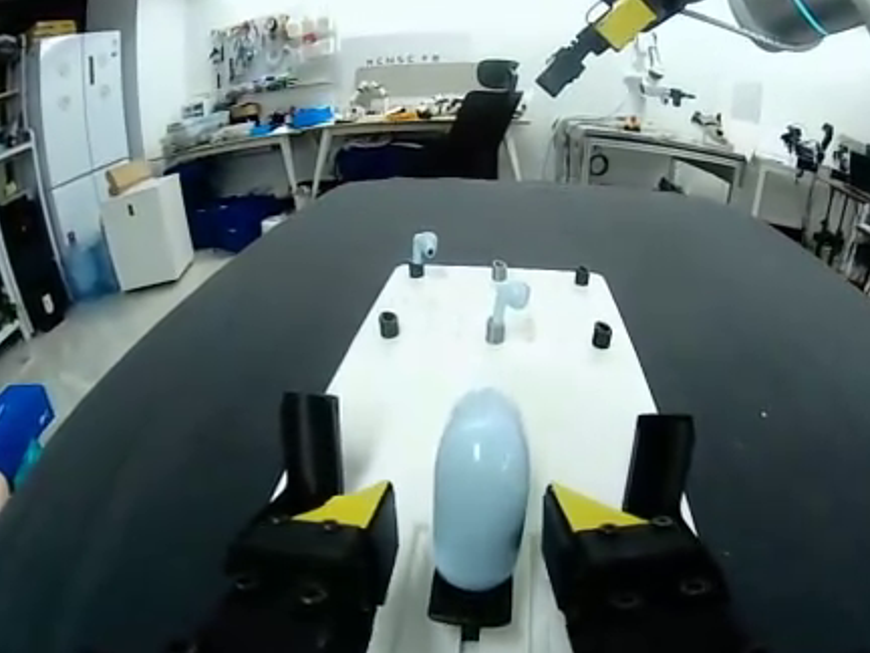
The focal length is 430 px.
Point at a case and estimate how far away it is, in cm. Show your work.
Pixel: (482, 484)
Opposite edges: (433, 489), (528, 489)
Span in pixels = 528 - 433 = 95 px
Physical span ≈ 2.3 cm
Depth = focal length × physical span / span in pixels = 430 × 2.3 / 95 = 10.4 cm
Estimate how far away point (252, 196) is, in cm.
263.9
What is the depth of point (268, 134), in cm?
232.0
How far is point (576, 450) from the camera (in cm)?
16.8
